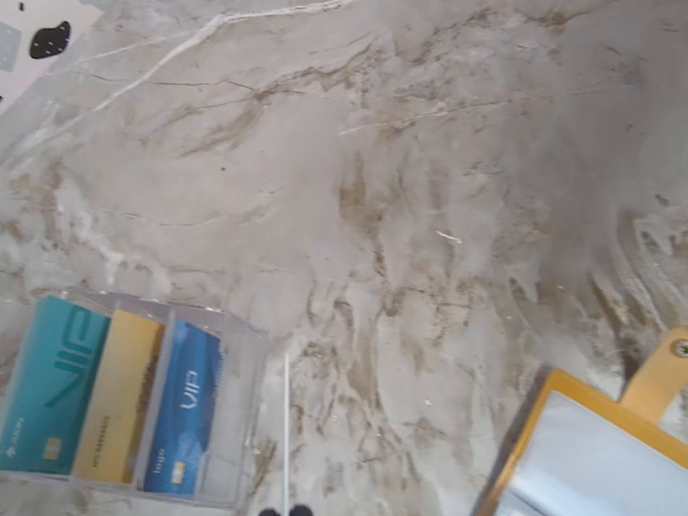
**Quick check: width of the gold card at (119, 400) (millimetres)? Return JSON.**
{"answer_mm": 32}

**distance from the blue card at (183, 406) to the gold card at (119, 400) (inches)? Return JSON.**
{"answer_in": 1.4}

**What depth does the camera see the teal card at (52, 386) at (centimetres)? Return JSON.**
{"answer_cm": 25.5}

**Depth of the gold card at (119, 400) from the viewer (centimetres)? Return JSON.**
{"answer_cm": 25.8}

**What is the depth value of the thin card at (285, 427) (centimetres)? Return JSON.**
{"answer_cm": 29.4}

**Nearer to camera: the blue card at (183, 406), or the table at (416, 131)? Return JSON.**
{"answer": "blue card"}

